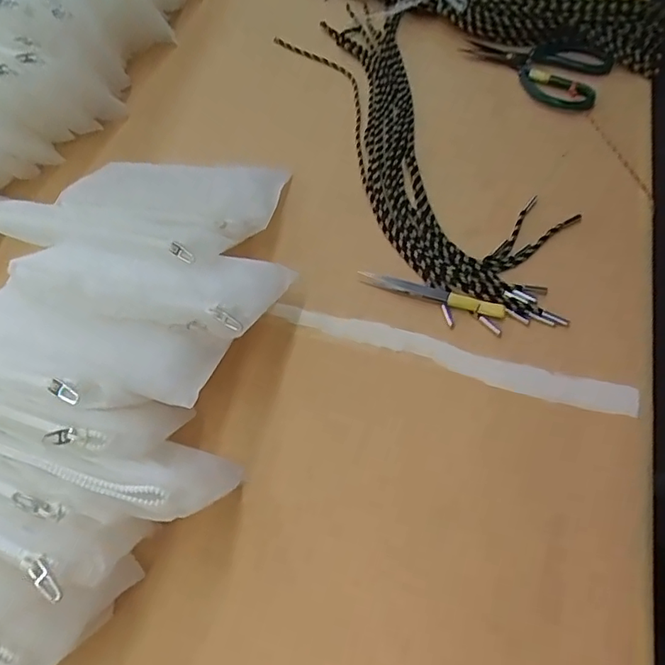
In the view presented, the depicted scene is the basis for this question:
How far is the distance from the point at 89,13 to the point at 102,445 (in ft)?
1.768

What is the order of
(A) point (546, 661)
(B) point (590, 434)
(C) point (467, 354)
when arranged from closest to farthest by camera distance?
(A) point (546, 661) < (B) point (590, 434) < (C) point (467, 354)

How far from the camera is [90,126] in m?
0.648

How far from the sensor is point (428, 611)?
39.4 cm

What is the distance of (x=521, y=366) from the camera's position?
478 mm

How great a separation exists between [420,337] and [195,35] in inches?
25.15

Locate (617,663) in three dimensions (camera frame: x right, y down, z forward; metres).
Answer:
(0.188, 0.218, 0.357)

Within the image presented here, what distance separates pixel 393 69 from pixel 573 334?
426mm

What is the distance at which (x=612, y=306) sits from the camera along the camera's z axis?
0.498 m

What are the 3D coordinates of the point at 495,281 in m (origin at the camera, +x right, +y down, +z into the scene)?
(0.155, -0.048, 0.513)

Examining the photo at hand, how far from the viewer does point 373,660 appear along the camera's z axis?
15.13 inches

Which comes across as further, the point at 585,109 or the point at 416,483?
the point at 585,109

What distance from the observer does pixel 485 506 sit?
42.8 cm

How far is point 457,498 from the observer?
1.422ft

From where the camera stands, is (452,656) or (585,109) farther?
(585,109)

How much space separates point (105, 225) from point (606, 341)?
457mm

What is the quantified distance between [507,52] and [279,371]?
1.681 ft

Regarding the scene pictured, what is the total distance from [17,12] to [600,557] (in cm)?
73.9

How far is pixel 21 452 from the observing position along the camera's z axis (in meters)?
0.348

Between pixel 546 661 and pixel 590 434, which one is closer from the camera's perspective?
pixel 546 661

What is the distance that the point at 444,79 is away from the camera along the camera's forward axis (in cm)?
72.8

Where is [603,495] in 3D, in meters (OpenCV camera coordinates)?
(0.209, 0.126, 0.416)

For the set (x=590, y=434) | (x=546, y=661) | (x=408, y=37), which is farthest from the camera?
(x=408, y=37)
